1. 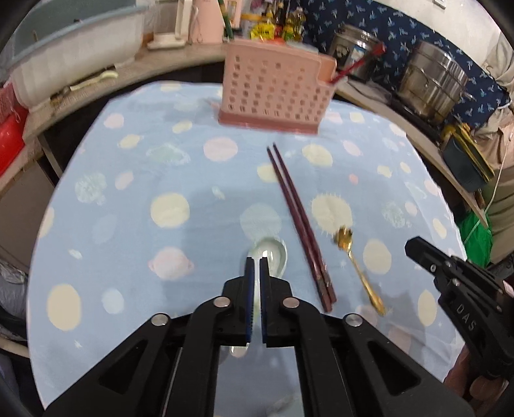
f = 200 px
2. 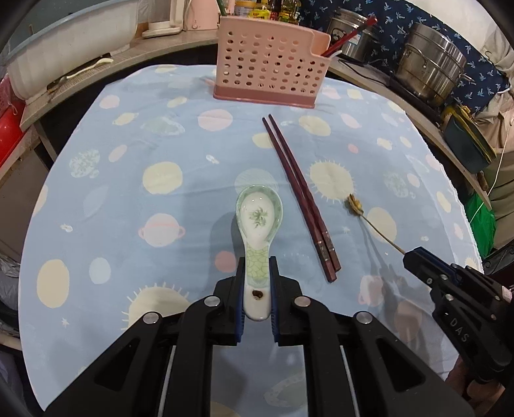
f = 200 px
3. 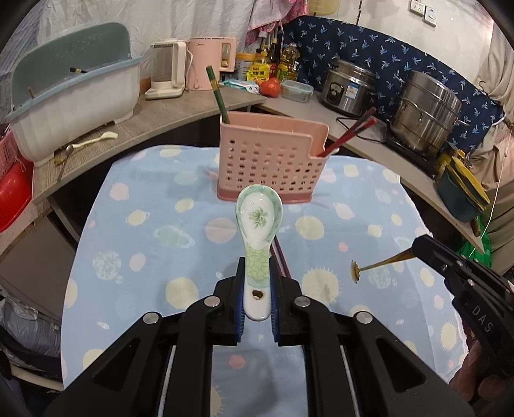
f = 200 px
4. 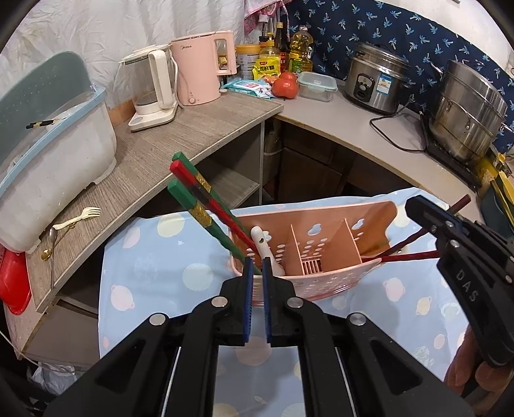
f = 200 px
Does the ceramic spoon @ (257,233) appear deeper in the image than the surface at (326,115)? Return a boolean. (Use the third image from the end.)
False
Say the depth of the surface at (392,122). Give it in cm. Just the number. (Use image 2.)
36.5
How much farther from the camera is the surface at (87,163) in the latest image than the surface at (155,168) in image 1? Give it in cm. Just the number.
4.2
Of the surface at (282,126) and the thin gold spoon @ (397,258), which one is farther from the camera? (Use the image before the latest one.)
surface at (282,126)
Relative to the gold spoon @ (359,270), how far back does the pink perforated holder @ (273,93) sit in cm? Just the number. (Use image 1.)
6.7
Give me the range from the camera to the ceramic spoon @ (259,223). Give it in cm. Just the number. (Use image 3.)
15.2
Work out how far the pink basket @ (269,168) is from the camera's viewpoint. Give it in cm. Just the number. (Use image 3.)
32.3
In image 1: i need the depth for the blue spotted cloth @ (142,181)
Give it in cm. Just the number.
22.6
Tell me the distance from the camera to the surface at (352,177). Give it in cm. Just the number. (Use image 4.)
64.6
